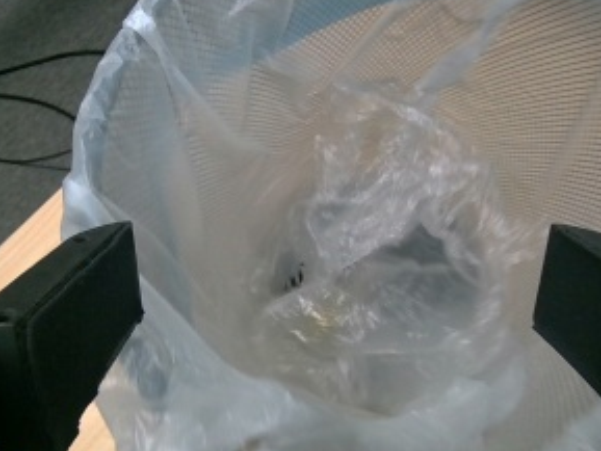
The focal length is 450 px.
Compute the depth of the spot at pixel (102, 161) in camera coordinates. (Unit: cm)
14.8 cm.

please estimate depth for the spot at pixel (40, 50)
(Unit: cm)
129.3 cm.

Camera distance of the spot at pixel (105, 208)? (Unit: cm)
13.8 cm.

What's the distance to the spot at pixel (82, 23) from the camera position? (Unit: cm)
131.5 cm.

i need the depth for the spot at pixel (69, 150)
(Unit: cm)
118.9 cm.

